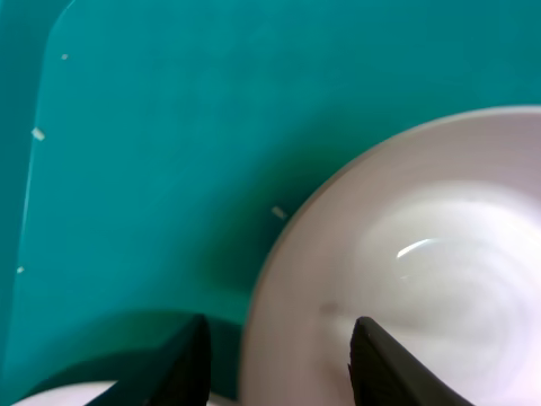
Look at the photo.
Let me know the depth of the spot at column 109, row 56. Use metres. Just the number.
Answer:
0.146
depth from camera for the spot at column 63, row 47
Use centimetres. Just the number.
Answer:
15.0
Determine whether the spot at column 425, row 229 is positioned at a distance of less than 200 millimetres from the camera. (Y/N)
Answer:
Y.
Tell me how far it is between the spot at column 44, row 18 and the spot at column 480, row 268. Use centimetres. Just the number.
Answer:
18.4
